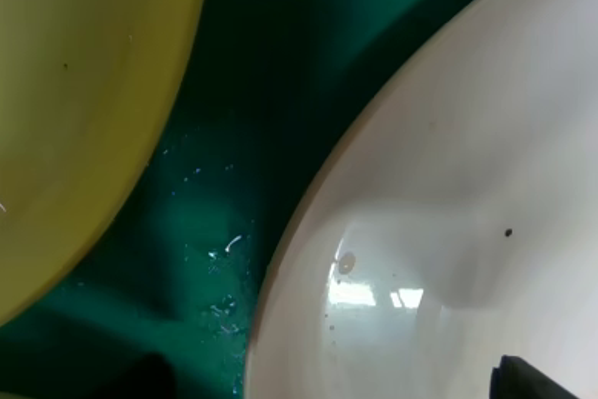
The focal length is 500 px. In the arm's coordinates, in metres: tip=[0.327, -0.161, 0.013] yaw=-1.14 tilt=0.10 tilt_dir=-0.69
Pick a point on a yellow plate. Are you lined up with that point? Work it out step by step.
Yellow plate: pixel (13, 71)
Where the gripper would land: (324, 338)
Gap right in the picture ~ -0.050 m
Gap up in the picture ~ 0.056 m
Picture right, in the arm's axes = (cos(yaw), sin(yaw)) = (cos(-1.14), sin(-1.14)) = (0.418, -0.909)
Picture up, in the arm's axes = (-sin(yaw), cos(yaw)) = (0.909, 0.418)
Move = gap right * picture right + gap up * picture up = -0.050 * (0.418, -0.909) + 0.056 * (0.909, 0.418) = (0.030, 0.069) m
Target = tip + move = (0.327, -0.161) + (0.030, 0.069) = (0.357, -0.092) m
Distance to move = sqrt(0.030**2 + 0.069**2) = 0.075 m
Lined up (within 0.02 m)? 0.075 >= 0.02, so no
